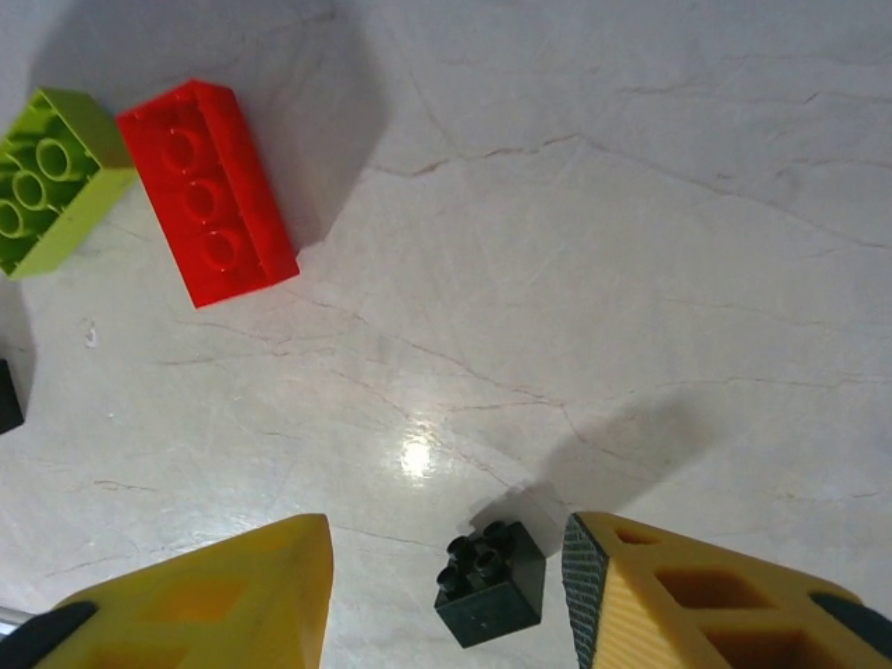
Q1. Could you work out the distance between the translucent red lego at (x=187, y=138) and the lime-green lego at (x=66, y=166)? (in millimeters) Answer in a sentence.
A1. The direct distance between the translucent red lego at (x=187, y=138) and the lime-green lego at (x=66, y=166) works out to 52 millimeters.

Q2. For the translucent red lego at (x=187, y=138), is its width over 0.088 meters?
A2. No.

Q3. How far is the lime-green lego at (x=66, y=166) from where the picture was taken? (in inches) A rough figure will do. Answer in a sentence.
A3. From the viewpoint of this photo, the lime-green lego at (x=66, y=166) is 7 inches away.

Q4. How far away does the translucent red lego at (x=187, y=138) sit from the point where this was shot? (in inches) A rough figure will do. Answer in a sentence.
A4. From the lens, the translucent red lego at (x=187, y=138) is about 7 inches away.

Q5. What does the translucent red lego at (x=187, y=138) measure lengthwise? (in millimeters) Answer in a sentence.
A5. Lengthwise, the translucent red lego at (x=187, y=138) comes in at around 64 millimeters.

